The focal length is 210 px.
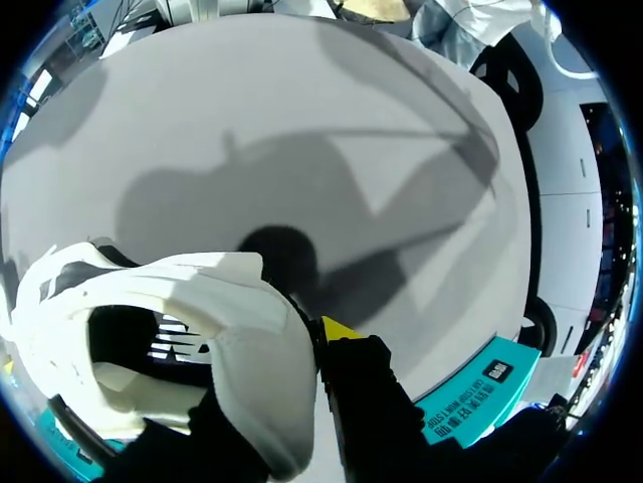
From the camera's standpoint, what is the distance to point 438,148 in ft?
0.76

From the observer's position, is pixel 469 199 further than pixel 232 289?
Yes

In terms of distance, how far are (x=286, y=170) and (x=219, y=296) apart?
0.430ft

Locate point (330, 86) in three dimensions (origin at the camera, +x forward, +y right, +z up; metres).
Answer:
(0.187, 0.017, 0.169)

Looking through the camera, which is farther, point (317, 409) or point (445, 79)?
point (445, 79)

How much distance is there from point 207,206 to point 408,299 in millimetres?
228

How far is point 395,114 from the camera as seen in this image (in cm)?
21.1

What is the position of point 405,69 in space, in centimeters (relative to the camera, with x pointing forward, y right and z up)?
(21.8, 13.5, 25.5)

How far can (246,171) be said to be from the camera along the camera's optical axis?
16.9 centimetres

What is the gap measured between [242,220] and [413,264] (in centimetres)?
18.4

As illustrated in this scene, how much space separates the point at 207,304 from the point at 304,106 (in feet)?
0.64

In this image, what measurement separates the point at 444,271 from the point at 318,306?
0.17 m

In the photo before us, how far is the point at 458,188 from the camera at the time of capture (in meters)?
0.25

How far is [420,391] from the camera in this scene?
0.803ft

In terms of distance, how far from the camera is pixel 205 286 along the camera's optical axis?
0.08 meters

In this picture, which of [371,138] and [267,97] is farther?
[371,138]

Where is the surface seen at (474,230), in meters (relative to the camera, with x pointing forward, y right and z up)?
(0.261, 0.247, 0.016)

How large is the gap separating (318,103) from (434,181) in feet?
0.55

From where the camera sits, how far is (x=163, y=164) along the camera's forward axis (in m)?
0.15

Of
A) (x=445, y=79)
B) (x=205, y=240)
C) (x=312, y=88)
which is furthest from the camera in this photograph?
(x=445, y=79)

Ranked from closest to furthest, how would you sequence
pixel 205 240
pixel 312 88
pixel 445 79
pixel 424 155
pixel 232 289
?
1. pixel 232 289
2. pixel 205 240
3. pixel 312 88
4. pixel 424 155
5. pixel 445 79

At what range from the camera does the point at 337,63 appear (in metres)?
0.19

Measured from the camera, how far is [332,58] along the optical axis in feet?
0.61
